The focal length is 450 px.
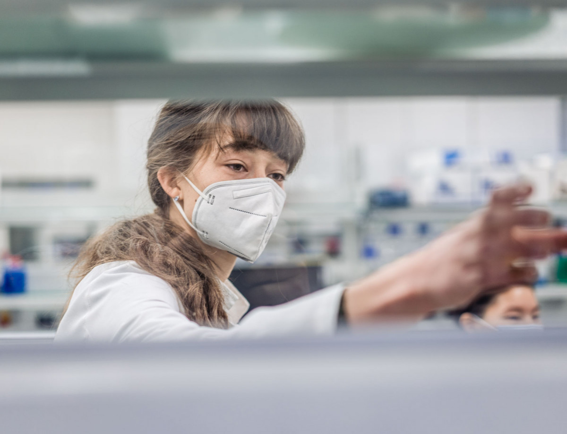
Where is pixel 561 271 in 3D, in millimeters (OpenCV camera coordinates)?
(1525, 297, 2449)

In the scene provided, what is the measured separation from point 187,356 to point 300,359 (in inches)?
6.1

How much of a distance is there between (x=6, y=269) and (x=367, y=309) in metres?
2.96

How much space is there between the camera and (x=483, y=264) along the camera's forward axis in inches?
22.1

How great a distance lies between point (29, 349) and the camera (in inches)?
24.6

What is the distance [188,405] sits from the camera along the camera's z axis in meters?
0.60

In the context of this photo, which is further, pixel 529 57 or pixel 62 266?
pixel 62 266

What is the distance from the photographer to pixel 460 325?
79 centimetres

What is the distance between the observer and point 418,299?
0.58 meters

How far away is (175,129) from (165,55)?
0.27 metres

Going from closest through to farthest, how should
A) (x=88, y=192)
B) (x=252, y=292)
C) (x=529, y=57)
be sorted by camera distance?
(x=529, y=57) < (x=252, y=292) < (x=88, y=192)

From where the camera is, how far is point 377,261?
3535 millimetres

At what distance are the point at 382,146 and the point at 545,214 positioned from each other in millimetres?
3713

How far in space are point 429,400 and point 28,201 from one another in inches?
141

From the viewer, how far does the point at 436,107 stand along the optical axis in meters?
5.28

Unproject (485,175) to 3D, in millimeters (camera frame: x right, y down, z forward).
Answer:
(1374, -281, 3029)

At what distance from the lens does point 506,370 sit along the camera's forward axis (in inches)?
23.9

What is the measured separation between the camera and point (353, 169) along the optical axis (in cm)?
397

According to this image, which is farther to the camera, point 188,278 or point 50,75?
point 188,278

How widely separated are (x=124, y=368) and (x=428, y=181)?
321cm

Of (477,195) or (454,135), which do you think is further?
(454,135)

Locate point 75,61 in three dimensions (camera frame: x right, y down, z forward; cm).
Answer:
(-34, -25, 72)

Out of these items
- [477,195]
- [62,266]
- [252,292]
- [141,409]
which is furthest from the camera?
[477,195]
